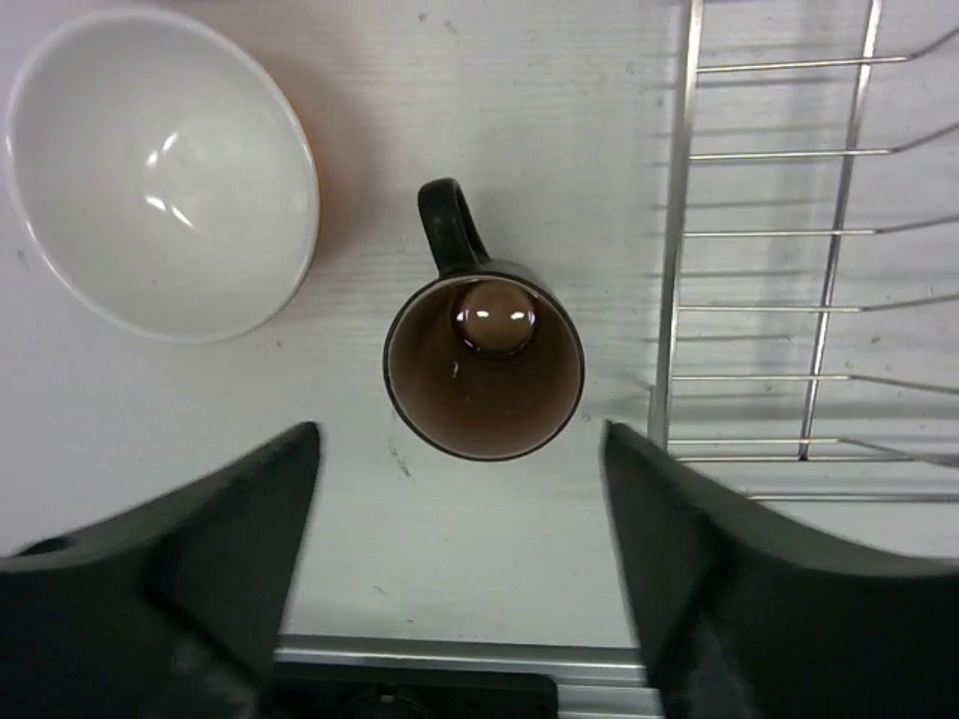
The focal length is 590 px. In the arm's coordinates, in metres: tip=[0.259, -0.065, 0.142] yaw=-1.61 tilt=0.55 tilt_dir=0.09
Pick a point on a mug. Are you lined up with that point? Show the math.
Mug: at (484, 367)
Spot straight below the gripper: (489, 336)
Offset right in the picture ≈ -0.002 m
Offset up in the picture ≈ -0.012 m
Picture right, in the arm's axes = (cos(yaw), sin(yaw)) = (cos(-1.61), sin(-1.61)) = (-0.039, -0.999)
Picture up, in the arm's axes = (-sin(yaw), cos(yaw)) = (0.999, -0.039)
Move = offset right · picture right + offset up · picture up = -0.002 · (-0.039, -0.999) + (-0.012) · (0.999, -0.039) = (-0.012, 0.002) m
Target = tip + move = (0.259, -0.065) + (-0.012, 0.002) = (0.247, -0.063) m
Distance to move = √((-0.012)² + 0.002²) = 0.012 m
Lined up (within 0.02 m)? 0.012 < 0.02, so yes
